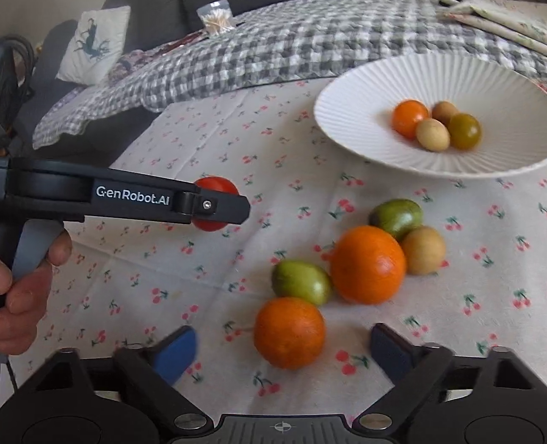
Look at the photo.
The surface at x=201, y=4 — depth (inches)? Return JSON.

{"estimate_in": 36.0}

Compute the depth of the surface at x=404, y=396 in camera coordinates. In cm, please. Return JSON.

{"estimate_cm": 6.0}

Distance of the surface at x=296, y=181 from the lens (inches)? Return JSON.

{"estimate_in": 10.2}

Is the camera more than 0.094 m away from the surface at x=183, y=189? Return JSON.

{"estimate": true}

